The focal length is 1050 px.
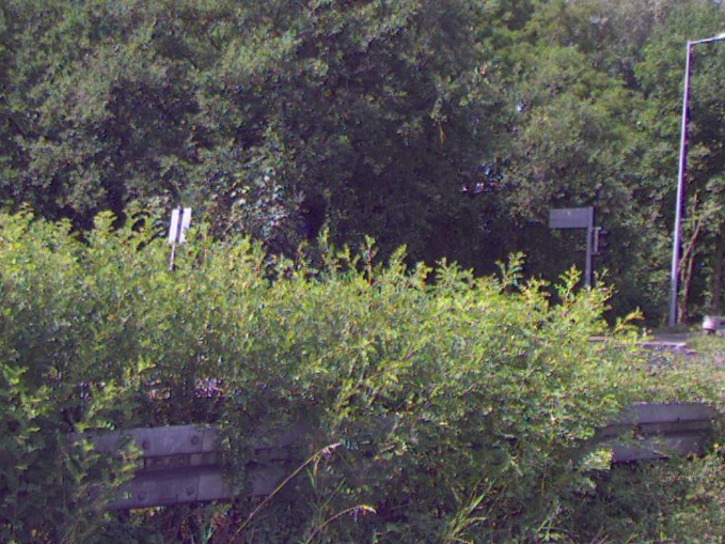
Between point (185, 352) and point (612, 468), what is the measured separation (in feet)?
8.25

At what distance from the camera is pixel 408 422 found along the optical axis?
4.38 m

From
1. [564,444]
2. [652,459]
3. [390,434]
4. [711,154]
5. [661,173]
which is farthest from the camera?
[661,173]

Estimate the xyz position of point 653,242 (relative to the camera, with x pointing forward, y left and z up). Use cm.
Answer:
(3682, -937, 91)

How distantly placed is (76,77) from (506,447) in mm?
18447

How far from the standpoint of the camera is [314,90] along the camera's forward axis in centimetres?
2468

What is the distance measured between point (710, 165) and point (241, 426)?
35.9 metres

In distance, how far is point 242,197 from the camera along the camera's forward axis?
20787 mm

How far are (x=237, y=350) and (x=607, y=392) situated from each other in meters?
1.88

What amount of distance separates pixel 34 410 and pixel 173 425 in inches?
26.3

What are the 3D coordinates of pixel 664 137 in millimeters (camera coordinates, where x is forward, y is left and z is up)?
(38480, -10096, 4421)

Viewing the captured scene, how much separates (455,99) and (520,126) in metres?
7.84

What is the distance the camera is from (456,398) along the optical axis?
465cm

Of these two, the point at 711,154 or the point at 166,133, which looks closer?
the point at 166,133

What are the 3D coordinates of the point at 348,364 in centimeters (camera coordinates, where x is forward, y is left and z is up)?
(447, 7, -37)

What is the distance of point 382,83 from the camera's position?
22.2 meters

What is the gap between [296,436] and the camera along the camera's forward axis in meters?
4.35

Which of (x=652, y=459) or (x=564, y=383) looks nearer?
(x=564, y=383)

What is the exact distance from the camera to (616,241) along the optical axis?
34.4m

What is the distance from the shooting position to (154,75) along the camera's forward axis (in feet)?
74.2

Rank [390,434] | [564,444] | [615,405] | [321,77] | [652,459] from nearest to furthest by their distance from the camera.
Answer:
1. [390,434]
2. [564,444]
3. [615,405]
4. [652,459]
5. [321,77]

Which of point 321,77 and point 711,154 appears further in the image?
point 711,154

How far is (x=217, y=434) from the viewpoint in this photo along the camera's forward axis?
162 inches
